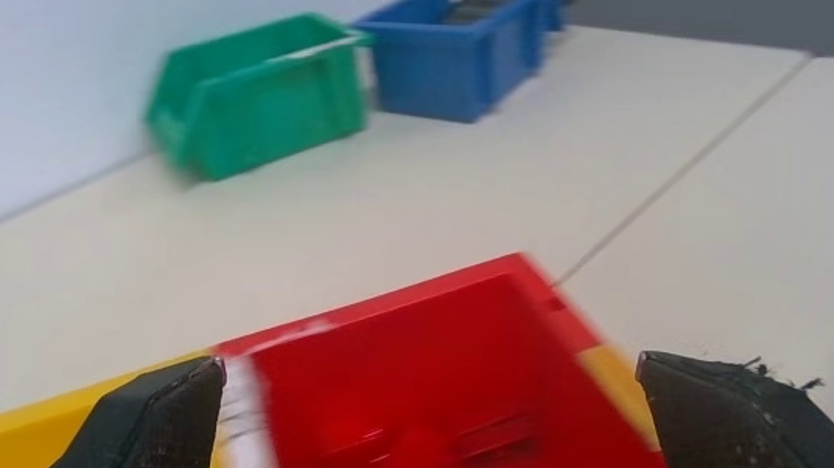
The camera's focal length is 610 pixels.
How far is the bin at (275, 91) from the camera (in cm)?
58.1
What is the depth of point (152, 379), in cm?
8.4
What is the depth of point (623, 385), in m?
0.19
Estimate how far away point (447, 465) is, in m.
0.26
